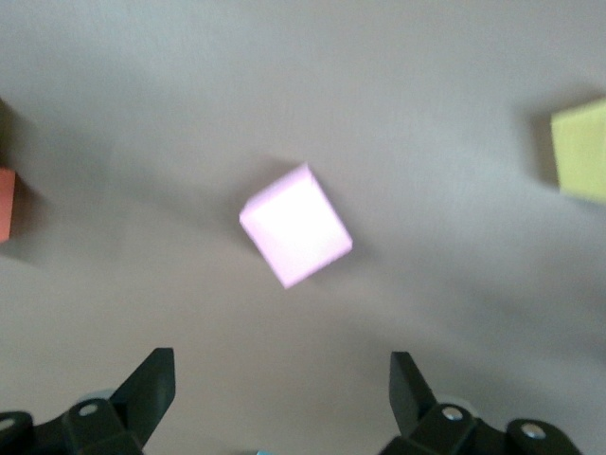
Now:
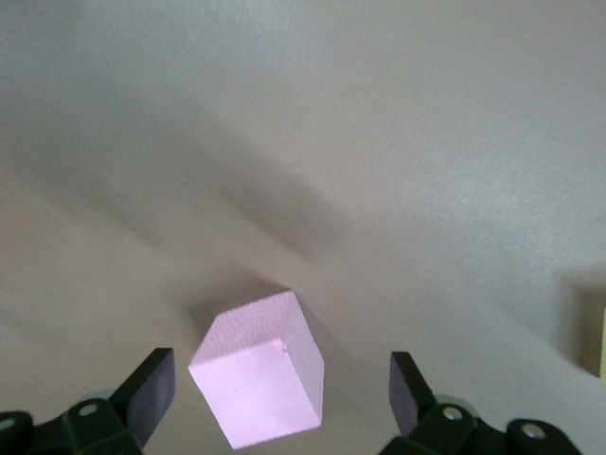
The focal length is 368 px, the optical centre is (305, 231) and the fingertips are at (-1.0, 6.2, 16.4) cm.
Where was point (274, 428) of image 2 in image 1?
[317, 258]
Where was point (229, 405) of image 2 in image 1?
[276, 245]
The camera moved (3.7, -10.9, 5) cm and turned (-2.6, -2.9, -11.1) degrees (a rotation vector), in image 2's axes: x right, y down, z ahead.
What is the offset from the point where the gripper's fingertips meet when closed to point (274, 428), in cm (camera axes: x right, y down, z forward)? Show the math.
Match in image 1: (317, 258)
Lens distortion: small
Corrected for the turn = (317, 258) rotated by (2.6, 2.9, 11.1) degrees = (332, 245)
Parallax in y = 245 − 428 = -183 px
Pixels from centre = 245 − 231 = 14 px
Depth = (focal length × move down − pixels from centre × move ahead) / parallax = (368 × (-10.9) − 14 × 5) / (-183) = (-4011.2 − 70) / (-183) = -4081.2 / (-183) = 22.3 cm
Right of the camera ≈ -1.9 cm
Down from the camera ≈ 12.1 cm
Offset = (right, down, depth) − fingertips = (-1.9, 12.1, 22.3) − (-1.0, 6.2, 16.4) = (-0.9, 5.9, 5.9) cm
Between the fingers? no
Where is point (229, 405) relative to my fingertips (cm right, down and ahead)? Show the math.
Match in image 1: (276, 245)
Lens distortion: small
Corrected for the turn = (276, 245) rotated by (2.6, 2.9, 11.1) degrees = (294, 224)
Parallax in y = 224 − 405 = -181 px
Pixels from centre = 224 − 231 = -7 px
Depth = (focal length × move down − pixels from centre × move ahead) / parallax = (368 × (-10.9) − (-7) × 5) / (-181) = (-4011.2 − (-35)) / (-181) = -3976.2 / (-181) = 22.0 cm
Right of the camera = (x − centre x) × depth / focal length = (229 − 305) × 22.0 / 368 = -4.5 cm
Down from the camera = (y − centre y) × depth / focal length = (405 − 231) × 22.0 / 368 = 10.4 cm
Offset = (right, down, depth) − fingertips = (-4.5, 10.4, 22.0) − (-1.0, 6.2, 16.4) = (-3.5, 4.2, 5.6) cm
Between the fingers? no
